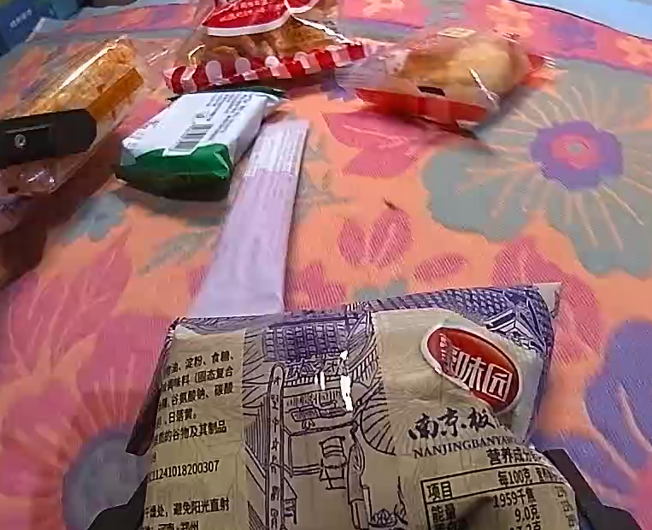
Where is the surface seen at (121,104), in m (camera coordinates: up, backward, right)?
(0.073, -0.216, -0.092)

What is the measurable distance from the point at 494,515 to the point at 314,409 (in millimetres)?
35

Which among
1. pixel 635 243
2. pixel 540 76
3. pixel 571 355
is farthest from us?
pixel 540 76

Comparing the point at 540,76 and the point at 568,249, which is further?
the point at 540,76

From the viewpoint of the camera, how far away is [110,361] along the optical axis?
16.2cm

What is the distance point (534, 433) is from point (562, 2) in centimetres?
25.6

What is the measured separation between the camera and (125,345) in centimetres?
16.5

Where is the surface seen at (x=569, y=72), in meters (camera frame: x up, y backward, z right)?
(0.100, -0.231, 0.119)

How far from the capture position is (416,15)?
27.2cm

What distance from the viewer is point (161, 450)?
8.8 cm

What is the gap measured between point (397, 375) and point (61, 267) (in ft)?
0.54

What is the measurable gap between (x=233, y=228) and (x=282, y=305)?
4.2 cm

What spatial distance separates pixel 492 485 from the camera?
75 millimetres

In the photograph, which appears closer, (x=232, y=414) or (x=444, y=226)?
(x=232, y=414)

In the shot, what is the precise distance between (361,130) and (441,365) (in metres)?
0.15

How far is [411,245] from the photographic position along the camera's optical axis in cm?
17.5

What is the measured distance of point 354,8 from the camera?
28.8 centimetres

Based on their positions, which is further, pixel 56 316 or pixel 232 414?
pixel 56 316

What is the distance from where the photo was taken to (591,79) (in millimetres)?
225

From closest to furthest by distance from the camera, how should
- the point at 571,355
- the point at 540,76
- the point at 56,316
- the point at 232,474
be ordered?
the point at 232,474 < the point at 571,355 < the point at 56,316 < the point at 540,76

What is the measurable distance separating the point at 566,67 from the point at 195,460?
9.73 inches

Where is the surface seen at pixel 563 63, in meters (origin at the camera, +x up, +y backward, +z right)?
(0.106, -0.236, 0.119)

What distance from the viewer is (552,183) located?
0.18m
